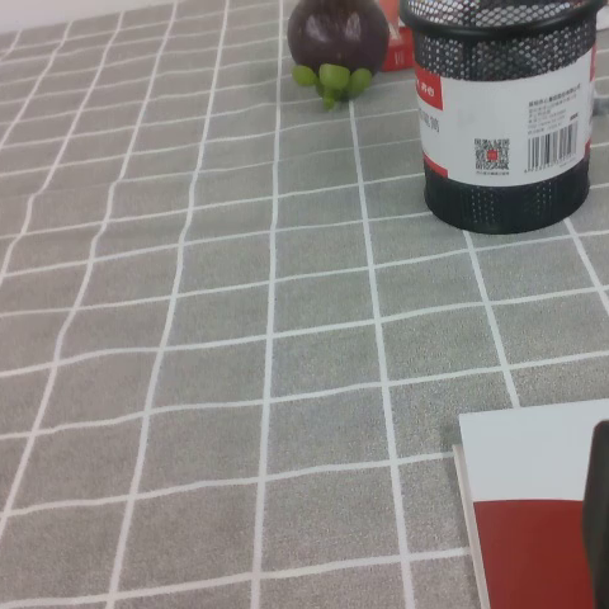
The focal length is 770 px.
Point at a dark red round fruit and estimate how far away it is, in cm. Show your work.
Pixel: (340, 32)
Endpoints: (288, 36), (388, 36)
Size in pixels = 388 - 288 = 100 px
Physical size ~ 6.3 cm
Depth = focal length * physical size / size in pixels = 770 * 6.3 / 100 = 48.5 cm
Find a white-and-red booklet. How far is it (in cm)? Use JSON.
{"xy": [520, 459], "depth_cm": 26.5}
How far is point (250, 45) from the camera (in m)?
0.592
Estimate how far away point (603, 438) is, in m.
0.110
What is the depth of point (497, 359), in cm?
30.7
